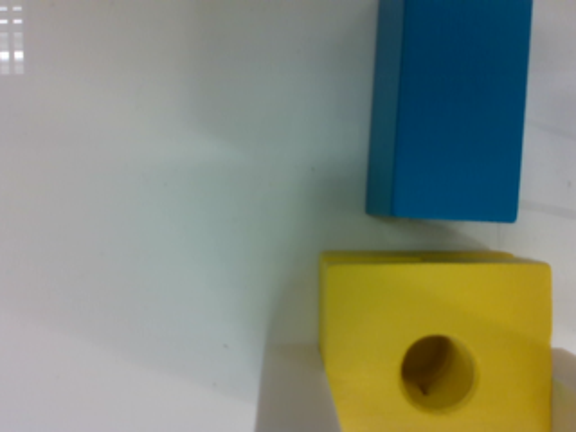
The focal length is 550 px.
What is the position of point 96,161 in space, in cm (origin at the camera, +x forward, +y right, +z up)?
(15.1, -5.3, 1.5)

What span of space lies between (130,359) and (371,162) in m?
0.09

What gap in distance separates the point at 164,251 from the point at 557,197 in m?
0.11

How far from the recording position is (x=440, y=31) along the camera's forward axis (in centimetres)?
12.5

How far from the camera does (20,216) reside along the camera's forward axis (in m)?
0.15

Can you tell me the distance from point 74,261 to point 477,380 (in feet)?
0.35

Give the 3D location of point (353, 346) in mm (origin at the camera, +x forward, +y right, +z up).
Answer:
(124, 14, -30)

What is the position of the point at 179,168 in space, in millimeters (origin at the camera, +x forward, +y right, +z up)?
(152, -30, 13)

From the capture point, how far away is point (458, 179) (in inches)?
5.00

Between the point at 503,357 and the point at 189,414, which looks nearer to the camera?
the point at 503,357

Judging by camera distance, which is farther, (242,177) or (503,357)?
(242,177)

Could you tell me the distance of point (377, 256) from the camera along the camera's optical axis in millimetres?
145

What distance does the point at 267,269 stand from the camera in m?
0.15

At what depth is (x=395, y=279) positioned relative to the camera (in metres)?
0.12

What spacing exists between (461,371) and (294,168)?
2.65 inches

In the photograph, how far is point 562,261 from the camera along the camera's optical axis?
157mm

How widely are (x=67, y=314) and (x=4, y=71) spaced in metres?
0.07

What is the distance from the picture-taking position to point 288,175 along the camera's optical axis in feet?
0.50

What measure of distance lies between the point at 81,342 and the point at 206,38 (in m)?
0.09

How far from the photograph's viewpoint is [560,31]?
0.502 ft

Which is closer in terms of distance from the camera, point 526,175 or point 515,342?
point 515,342
